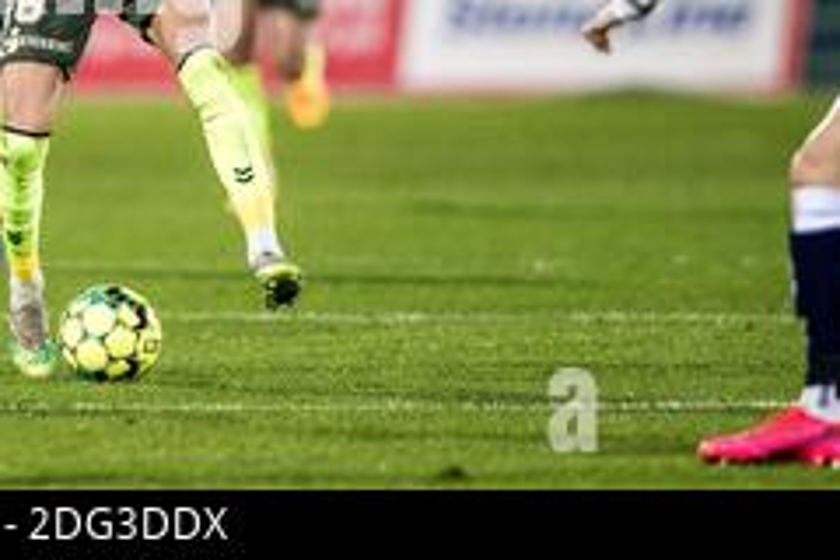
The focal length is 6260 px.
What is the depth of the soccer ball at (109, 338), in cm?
1895.3
